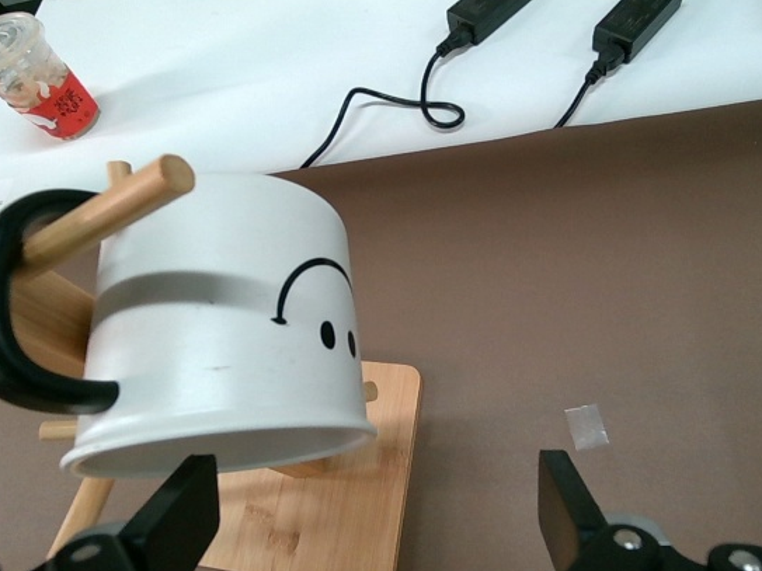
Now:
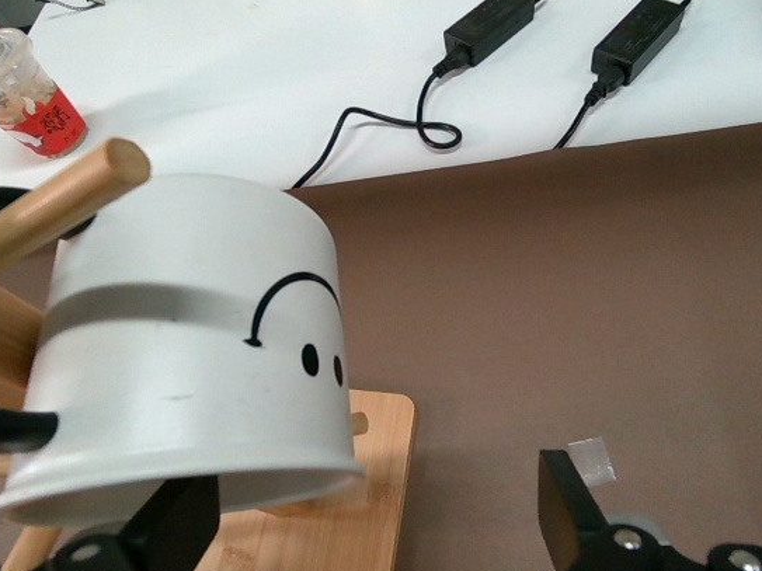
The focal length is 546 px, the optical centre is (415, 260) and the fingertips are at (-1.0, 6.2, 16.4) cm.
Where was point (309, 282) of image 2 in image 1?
[325, 267]
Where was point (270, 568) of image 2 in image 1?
[288, 524]
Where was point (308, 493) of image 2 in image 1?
[326, 450]
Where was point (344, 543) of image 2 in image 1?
[356, 501]
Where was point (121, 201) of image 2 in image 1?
[169, 205]
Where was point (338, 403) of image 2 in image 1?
[352, 372]
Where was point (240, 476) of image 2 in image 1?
[272, 433]
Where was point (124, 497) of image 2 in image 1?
[172, 452]
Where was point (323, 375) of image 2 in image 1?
[339, 348]
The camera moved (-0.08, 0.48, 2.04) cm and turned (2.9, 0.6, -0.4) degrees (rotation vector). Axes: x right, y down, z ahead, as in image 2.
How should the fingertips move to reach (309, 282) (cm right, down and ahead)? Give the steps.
In image 1: (325, 267)
Lens distortion: small
With the camera's turn undone = (325, 267) rotated by (-2.9, -0.6, 0.4) degrees = (319, 294)
Shift in y = 294 − 282 = 12 px
Pixels from centre = 294 − 260 = 34 px
Depth = (focal length × move down − pixels from centre × move ahead) / shift = (546 × 0.48 − 34 × 2.04) / 12 = (262.08 − 69.36) / 12 = 192.72 / 12 = 16.1 cm
Right of the camera = (x − centre x) × depth / focal length = (309 − 415) × 16.1 / 546 = -3.1 cm
Down from the camera = (y − centre y) × depth / focal length = (282 − 260) × 16.1 / 546 = 0.6 cm
Offset = (right, down, depth) − fingertips = (-3.1, 0.6, 16.1) − (-1.0, 6.2, 16.4) = (-2.1, -5.6, -0.3) cm
Between the fingers? no
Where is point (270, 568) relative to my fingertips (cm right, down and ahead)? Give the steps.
In image 1: (288, 524)
Lens distortion: small
With the camera's turn undone = (288, 524) rotated by (-2.9, -0.6, 0.4) degrees = (277, 559)
Shift in y = 559 − 568 = -9 px, too small to triangulate
Depth ≈ 35.0 cm
Right of the camera ≈ -9.4 cm
Down from the camera ≈ 20.0 cm
Offset = (right, down, depth) − fingertips = (-9.4, 20.0, 35.0) − (-1.0, 6.2, 16.4) = (-8.4, 13.8, 18.6) cm
Between the fingers? no
